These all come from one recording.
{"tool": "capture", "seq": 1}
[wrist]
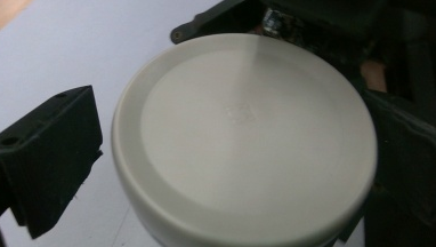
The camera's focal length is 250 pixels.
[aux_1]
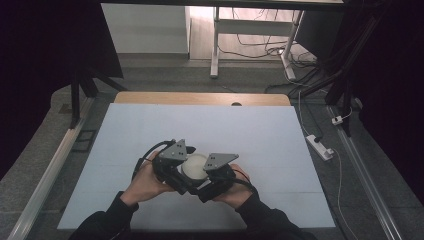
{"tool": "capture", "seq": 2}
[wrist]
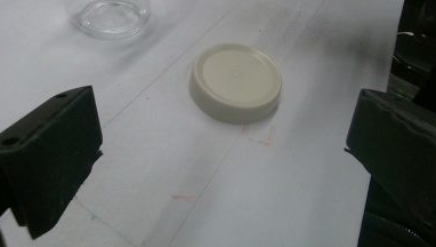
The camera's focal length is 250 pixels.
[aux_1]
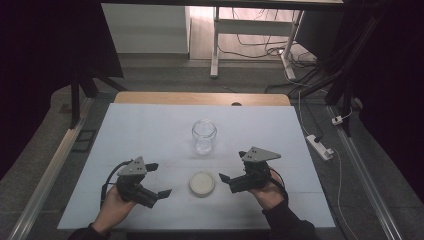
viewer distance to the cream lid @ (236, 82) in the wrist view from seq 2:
216 millimetres
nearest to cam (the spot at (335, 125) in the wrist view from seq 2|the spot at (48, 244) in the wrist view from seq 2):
The spot at (48, 244) in the wrist view from seq 2
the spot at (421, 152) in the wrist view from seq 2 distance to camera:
64 millimetres
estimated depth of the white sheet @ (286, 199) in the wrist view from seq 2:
184 millimetres
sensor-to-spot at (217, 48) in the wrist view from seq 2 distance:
237 millimetres
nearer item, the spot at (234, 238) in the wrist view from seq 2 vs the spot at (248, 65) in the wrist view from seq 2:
The spot at (234, 238) in the wrist view from seq 2
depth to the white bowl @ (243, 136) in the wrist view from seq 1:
76 millimetres
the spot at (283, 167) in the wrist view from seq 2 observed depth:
198 millimetres
